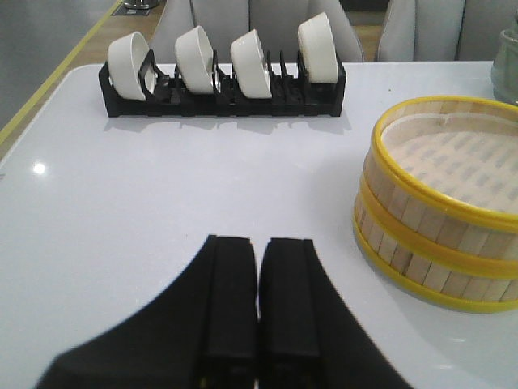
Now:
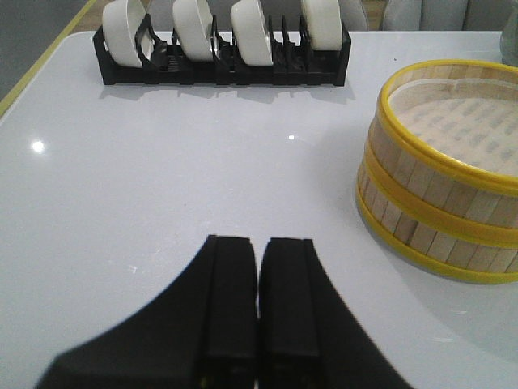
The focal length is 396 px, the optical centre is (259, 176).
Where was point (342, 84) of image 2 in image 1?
[339, 115]
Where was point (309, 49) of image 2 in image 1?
[306, 83]
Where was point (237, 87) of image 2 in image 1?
[237, 118]
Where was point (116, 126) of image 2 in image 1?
[121, 158]
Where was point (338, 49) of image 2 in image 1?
[334, 82]
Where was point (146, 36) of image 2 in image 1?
[149, 70]
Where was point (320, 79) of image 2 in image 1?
[318, 110]
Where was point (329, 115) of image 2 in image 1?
[327, 145]
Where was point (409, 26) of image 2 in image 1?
[403, 55]
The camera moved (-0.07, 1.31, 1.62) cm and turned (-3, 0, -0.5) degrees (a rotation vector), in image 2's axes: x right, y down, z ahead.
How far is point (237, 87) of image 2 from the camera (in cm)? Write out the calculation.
Match in image 1: (237, 118)
Lens distortion: small
With the camera's turn undone = (237, 118) rotated by (3, 0, 0.5) degrees = (237, 96)
Disparity in y = 96 - 87 = 9 px, too small to triangulate
Depth by eye: about 67.1 cm
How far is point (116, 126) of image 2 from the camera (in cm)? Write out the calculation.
Match in image 1: (121, 158)
Lens distortion: small
With the camera's turn undone = (121, 158) rotated by (3, 0, 0.5) degrees = (121, 136)
Disparity in y = 136 - 126 = 10 px
Pixels from centre = 136 - 176 = -40 px
Depth = (focal length * move down - pixels from centre * move ahead) / disparity = (396 * 1.31 - (-40) * 1.62) / 10 = (518.76 - (-64.8)) / 10 = 583.56 / 10 = 58.4 cm
